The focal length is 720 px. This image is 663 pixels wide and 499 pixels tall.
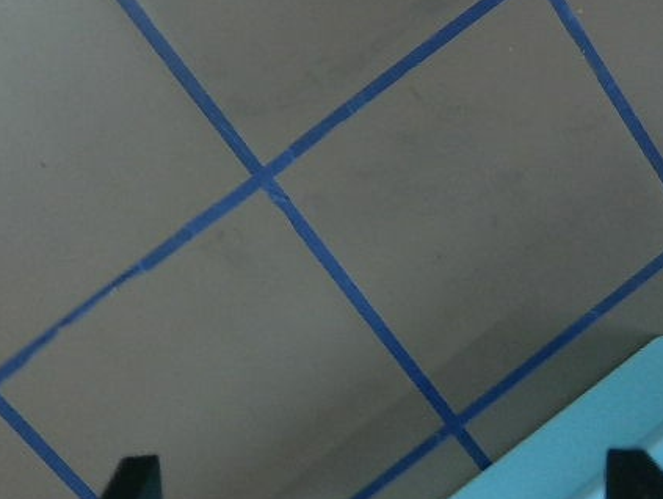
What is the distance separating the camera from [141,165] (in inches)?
19.25

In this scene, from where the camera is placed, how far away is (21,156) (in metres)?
0.477

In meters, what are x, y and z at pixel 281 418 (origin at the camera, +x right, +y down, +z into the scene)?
(-0.037, 0.124, 0.543)

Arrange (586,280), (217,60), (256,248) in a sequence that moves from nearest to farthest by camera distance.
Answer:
(217,60)
(256,248)
(586,280)

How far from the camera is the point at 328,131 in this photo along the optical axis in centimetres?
50.0

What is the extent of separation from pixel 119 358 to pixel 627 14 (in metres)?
0.437

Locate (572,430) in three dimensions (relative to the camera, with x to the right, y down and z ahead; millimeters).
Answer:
(177, 133, 542)

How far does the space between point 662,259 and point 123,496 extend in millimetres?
516

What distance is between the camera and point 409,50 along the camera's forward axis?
0.495 m

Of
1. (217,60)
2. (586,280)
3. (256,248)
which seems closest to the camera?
(217,60)

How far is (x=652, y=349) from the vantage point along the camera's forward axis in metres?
0.560

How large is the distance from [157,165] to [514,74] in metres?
0.258

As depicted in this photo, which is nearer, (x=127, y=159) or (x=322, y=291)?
(x=127, y=159)

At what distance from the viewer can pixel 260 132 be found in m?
0.494

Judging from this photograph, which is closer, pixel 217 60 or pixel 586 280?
pixel 217 60

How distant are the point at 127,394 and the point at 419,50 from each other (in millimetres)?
318

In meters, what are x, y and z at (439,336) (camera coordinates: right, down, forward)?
(0.080, 0.064, 0.545)

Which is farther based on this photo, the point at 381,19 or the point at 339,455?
the point at 339,455

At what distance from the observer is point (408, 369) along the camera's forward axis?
547mm

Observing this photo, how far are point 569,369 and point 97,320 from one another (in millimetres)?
353

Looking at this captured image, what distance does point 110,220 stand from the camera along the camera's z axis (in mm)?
494

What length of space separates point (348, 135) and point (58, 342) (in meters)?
0.248

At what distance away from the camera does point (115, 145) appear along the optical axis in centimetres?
48.3
